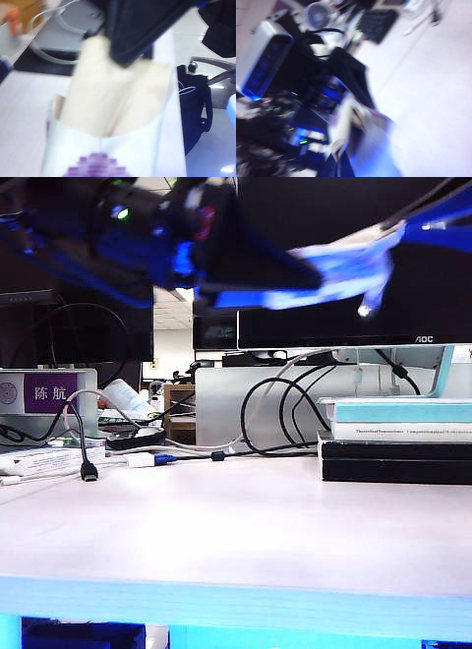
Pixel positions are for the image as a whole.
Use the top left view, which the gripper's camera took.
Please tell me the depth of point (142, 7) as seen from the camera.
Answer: 0.116 meters
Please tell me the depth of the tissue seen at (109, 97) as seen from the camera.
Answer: 0.099 meters
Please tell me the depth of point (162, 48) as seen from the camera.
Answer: 0.533 meters
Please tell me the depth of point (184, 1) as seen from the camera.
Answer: 0.120 meters
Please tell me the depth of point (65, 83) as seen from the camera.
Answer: 0.437 meters
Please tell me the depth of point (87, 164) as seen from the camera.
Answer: 0.080 meters
